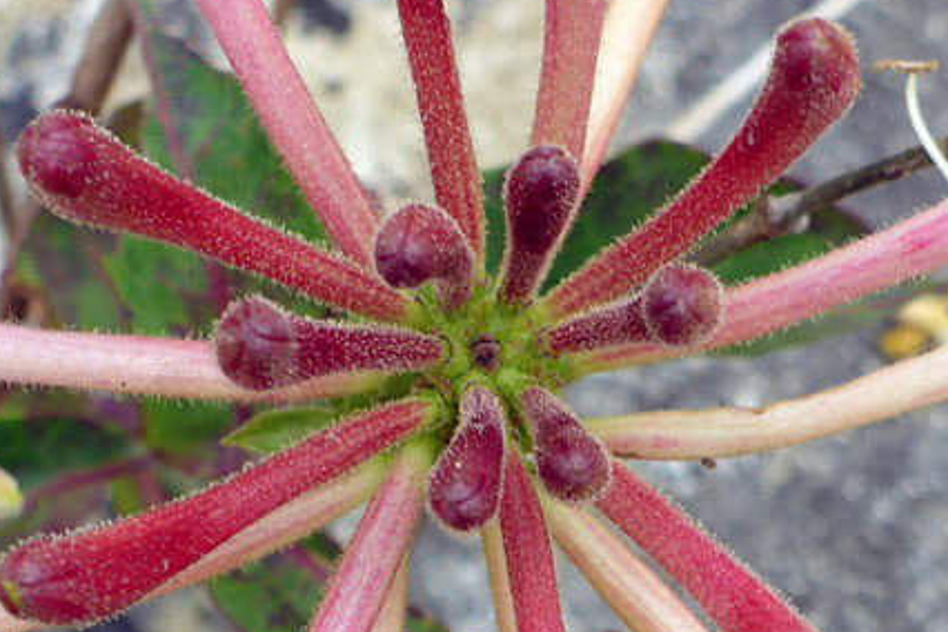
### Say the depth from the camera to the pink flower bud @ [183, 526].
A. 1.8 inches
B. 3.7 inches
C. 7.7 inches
B.

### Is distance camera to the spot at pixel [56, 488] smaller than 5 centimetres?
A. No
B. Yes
A.

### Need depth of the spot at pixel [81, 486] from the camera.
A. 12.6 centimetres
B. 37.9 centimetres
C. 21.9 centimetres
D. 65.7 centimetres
A.

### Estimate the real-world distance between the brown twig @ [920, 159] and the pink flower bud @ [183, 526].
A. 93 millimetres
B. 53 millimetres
B.

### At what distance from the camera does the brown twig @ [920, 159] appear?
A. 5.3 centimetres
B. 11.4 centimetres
B.

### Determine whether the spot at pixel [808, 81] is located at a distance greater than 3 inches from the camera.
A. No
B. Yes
B.

